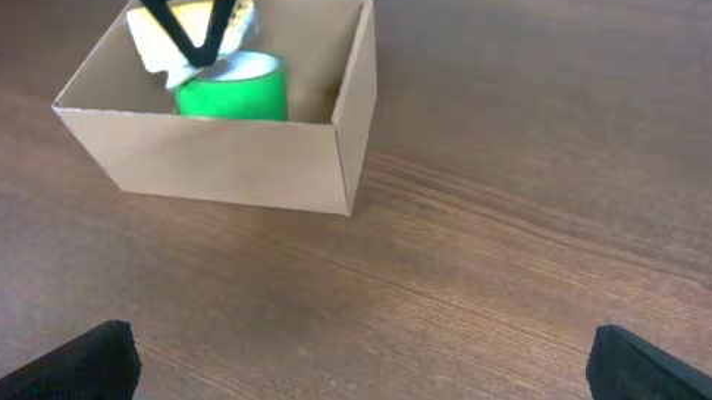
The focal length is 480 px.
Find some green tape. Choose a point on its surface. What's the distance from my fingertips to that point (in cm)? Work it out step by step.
Where the fingertips would meet: at (363, 345), depth ~ 9.5 cm
Green tape: at (237, 90), depth ~ 34.3 cm
Forward = object depth - fingertip depth = 34.3 - 9.5 = 24.8 cm
Right of the fingertips ~ -9.1 cm
Down from the fingertips ~ -9.2 cm
Straight-line distance = sqrt(forward**2 + right**2 + down**2) = sqrt(24.8**2 + (-9.1)**2 + (-9.2)**2) = 28.0 cm
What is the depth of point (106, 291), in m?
0.336
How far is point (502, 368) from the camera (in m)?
0.289
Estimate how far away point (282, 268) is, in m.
0.339
